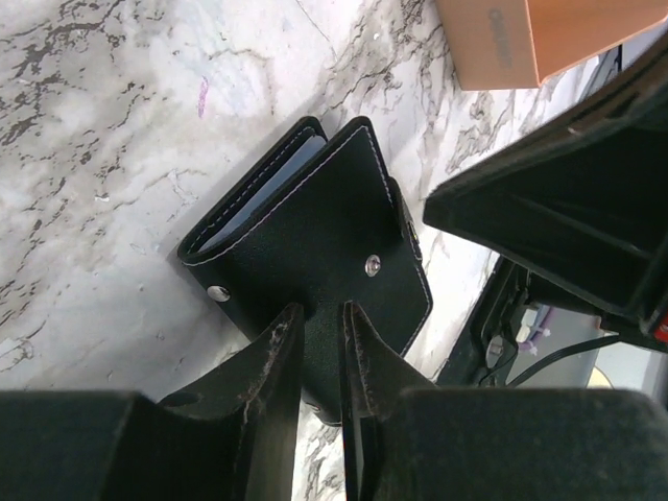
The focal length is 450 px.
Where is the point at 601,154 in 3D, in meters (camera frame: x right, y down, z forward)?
(0.077, -0.027, 0.127)

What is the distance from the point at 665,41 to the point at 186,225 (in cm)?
14.5

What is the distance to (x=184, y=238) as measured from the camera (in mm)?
134

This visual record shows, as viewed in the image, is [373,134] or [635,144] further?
[373,134]

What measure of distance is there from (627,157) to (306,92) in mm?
105

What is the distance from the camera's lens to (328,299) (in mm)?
164

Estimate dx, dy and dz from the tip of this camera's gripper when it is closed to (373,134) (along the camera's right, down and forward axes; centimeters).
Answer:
(1.7, -6.1, 1.0)

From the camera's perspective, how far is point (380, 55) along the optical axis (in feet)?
0.631

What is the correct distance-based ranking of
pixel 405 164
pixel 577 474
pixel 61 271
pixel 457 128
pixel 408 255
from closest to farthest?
pixel 577 474
pixel 61 271
pixel 408 255
pixel 405 164
pixel 457 128

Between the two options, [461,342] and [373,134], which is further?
[461,342]

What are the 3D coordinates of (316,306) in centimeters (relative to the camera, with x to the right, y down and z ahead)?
(-0.6, 2.0, 16.1)

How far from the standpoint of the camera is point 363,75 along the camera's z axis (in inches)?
7.35

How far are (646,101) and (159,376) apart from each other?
0.153 m

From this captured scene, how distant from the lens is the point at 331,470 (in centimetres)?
21.7

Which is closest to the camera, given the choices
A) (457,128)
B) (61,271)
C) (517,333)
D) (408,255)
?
(61,271)

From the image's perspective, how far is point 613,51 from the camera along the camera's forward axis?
1.702 ft

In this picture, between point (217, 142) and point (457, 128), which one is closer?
point (217, 142)

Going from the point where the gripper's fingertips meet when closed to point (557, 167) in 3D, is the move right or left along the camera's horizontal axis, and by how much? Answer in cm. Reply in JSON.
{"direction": "right", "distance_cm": 7.2}

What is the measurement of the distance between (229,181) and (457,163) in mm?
163

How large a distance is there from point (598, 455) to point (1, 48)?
12.3 centimetres

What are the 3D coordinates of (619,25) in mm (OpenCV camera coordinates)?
(148, -117, 230)

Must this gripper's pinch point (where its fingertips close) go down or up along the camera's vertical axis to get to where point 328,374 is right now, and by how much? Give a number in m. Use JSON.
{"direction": "down", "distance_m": 0.027}

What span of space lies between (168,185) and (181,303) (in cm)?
3.6

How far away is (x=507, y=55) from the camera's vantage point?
0.726 feet

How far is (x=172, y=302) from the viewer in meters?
0.137

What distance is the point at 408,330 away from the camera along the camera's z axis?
0.205m

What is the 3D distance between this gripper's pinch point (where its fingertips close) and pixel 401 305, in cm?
5.7
